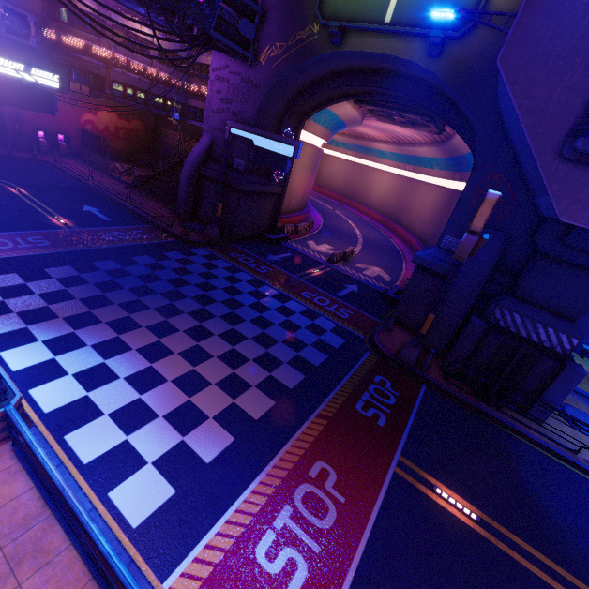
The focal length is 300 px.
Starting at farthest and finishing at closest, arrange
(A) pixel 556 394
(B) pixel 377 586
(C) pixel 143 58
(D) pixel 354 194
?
(D) pixel 354 194 → (C) pixel 143 58 → (A) pixel 556 394 → (B) pixel 377 586

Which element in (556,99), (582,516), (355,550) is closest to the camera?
(355,550)

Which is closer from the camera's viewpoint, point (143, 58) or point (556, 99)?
point (556, 99)

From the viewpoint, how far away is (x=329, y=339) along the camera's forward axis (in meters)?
13.6

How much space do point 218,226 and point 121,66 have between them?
24523 mm

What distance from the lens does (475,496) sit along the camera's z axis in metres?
8.44

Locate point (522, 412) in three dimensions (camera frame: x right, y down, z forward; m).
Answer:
(9.24, 4.76, 12.18)

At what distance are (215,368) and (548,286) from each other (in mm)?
12704

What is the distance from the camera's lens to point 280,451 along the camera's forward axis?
8.02 m

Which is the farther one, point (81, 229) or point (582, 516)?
point (81, 229)

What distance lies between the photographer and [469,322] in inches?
494

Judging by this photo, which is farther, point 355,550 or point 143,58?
point 143,58

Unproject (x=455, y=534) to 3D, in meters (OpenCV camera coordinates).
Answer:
(3.92, 5.84, 7.35)

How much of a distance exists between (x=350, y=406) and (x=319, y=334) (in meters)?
4.13

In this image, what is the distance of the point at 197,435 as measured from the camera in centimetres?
777

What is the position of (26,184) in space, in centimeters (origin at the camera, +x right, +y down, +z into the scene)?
(-1839, -757, 2056)

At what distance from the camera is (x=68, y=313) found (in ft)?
34.3

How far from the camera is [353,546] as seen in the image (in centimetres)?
651

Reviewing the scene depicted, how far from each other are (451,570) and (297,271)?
51.5ft

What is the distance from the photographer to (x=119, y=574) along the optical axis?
4.12 metres

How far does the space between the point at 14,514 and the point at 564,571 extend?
11.9 m

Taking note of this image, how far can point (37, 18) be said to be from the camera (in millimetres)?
27834

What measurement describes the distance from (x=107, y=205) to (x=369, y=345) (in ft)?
65.9
